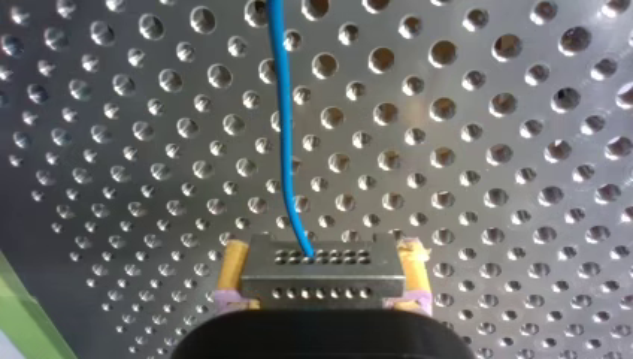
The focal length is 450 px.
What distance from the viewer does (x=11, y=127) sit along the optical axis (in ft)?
0.643

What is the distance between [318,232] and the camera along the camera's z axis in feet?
0.668

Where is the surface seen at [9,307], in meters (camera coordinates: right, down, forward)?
(-0.191, 0.071, 0.279)

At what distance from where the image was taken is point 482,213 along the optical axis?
184 millimetres

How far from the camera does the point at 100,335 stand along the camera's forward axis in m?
0.281

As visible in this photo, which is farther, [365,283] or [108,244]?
[108,244]

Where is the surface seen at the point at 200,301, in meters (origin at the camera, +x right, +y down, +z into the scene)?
(-0.064, 0.060, 0.246)

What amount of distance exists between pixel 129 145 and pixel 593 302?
216mm

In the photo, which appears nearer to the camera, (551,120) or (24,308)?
(551,120)

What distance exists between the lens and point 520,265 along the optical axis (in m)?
0.197

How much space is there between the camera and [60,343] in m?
0.294

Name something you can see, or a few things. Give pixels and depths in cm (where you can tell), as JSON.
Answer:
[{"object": "grey connector", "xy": [321, 271], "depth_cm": 11.6}, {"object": "blue cable", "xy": [284, 112]}]

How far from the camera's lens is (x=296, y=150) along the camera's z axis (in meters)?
0.180

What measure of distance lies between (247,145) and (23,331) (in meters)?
0.225

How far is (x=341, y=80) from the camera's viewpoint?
16.0 centimetres

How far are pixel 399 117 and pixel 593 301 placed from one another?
0.126m

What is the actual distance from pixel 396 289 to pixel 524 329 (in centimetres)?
14.4

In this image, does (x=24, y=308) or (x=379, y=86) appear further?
(x=24, y=308)
